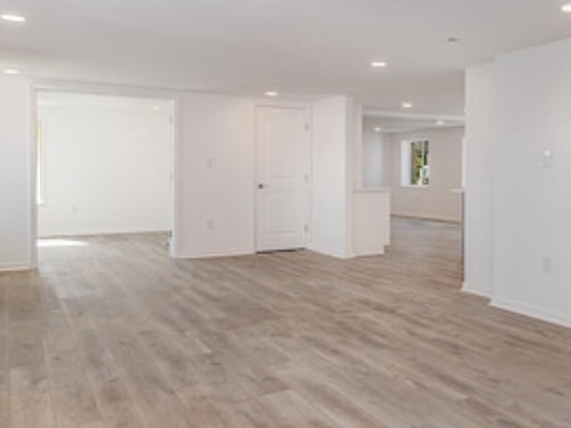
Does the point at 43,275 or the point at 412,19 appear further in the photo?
the point at 43,275

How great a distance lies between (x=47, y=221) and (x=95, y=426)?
27.8 feet

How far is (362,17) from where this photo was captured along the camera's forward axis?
3.95 metres

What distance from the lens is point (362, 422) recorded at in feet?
9.34

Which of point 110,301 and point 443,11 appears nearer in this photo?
point 443,11

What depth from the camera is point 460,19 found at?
12.6ft

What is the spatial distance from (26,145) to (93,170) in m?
3.55

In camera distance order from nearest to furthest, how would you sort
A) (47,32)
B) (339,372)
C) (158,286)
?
1. (339,372)
2. (47,32)
3. (158,286)

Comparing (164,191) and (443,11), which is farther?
(164,191)

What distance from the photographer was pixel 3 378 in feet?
12.4

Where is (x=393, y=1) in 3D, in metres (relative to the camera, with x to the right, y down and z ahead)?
(0.68, -1.32, 3.51)

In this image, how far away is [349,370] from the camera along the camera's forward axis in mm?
3599

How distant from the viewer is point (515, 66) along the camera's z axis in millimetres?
4792

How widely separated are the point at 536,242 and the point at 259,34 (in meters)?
2.82

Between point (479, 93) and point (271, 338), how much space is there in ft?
10.1

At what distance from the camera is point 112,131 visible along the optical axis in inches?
437

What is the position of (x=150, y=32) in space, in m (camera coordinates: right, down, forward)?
(-1.00, -1.42, 4.77)

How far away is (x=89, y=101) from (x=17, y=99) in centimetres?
298

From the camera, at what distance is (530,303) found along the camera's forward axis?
186 inches

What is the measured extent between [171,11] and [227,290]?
9.77 ft

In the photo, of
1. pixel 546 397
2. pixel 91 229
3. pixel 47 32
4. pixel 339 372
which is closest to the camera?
pixel 546 397

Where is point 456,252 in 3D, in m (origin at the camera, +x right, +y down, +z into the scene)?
(2.59, 0.58, 8.46)

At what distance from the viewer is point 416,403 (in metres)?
3.02
